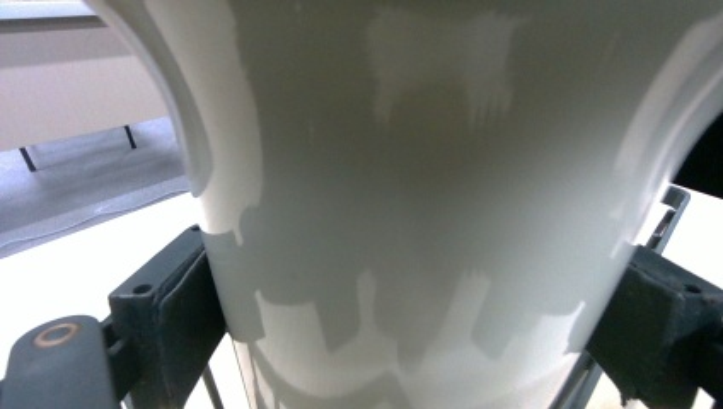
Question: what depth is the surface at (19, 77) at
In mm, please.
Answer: That's 1106 millimeters.

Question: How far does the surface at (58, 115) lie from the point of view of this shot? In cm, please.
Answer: 121.4 centimeters.

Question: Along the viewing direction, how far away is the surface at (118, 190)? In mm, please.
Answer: Its depth is about 1613 millimeters.

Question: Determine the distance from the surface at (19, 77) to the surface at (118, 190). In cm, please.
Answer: Estimated: 60.0 centimeters.

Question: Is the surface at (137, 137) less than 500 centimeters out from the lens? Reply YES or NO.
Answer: YES

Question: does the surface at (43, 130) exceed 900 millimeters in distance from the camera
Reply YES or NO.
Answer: YES

